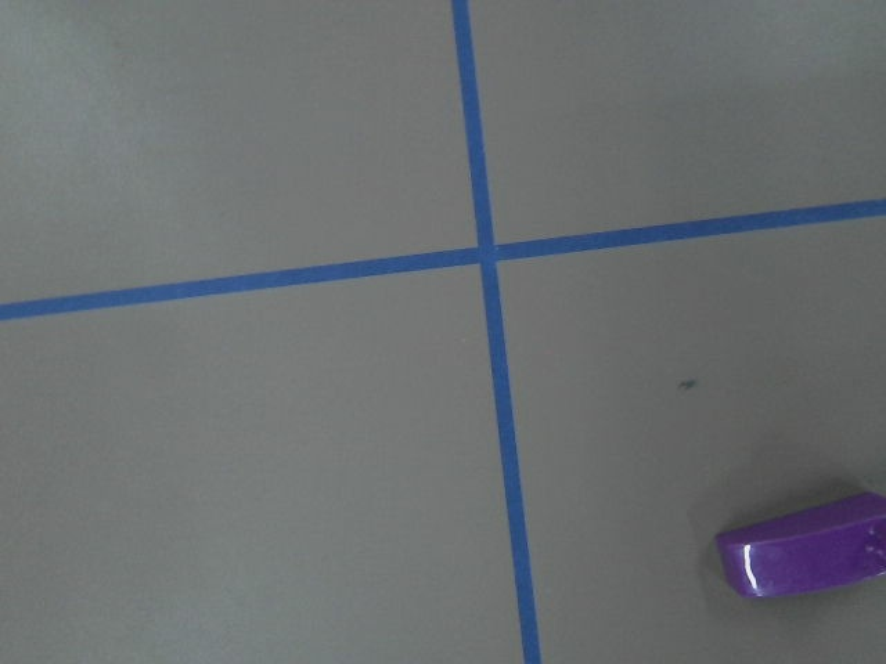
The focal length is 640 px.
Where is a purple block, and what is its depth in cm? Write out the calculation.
Pixel: (823, 547)
Endpoints: (798, 513), (820, 590)
Size in pixels = sqrt((820 - 798)^2 + (590 - 513)^2) = 80 px
Physical size: about 4.4 cm
Depth = focal length * physical size / size in pixels = 640 * 4.4 / 80 = 35.2 cm
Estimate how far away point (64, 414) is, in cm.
39.1
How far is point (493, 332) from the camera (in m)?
0.390
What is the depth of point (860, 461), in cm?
38.6
